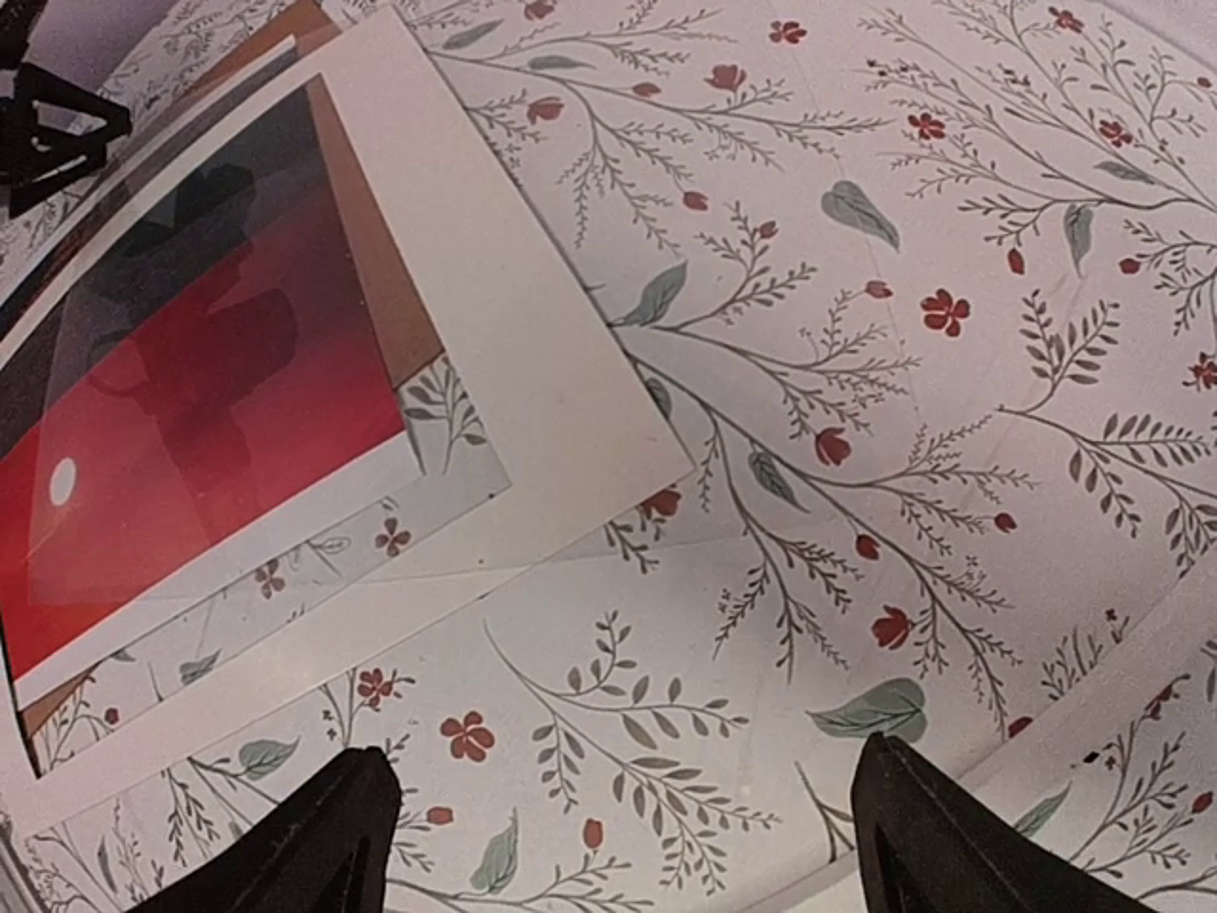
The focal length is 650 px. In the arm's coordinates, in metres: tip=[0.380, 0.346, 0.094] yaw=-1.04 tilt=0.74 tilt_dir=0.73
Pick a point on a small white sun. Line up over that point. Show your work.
Small white sun: pixel (65, 474)
Spot straight below the gripper: (674, 716)
Gap right in the image ≈ -0.296 m
Gap up in the image ≈ 0.088 m
Image right, in the arm's axes = (cos(yaw), sin(yaw)) = (cos(-1.04), sin(-1.04)) = (0.506, -0.862)
Image up, in the arm's axes = (-sin(yaw), cos(yaw)) = (0.862, 0.506)
Move = gap right · image right + gap up · image up = -0.296 · (0.506, -0.862) + 0.088 · (0.862, 0.506) = (-0.074, 0.300) m
Target = tip + move = (0.380, 0.346) + (-0.074, 0.300) = (0.306, 0.646) m
Length of the move = √((-0.074)² + 0.300²) = 0.309 m
Lined up before the move (within 0.02 m)? 0.309 ≥ 0.02, so no
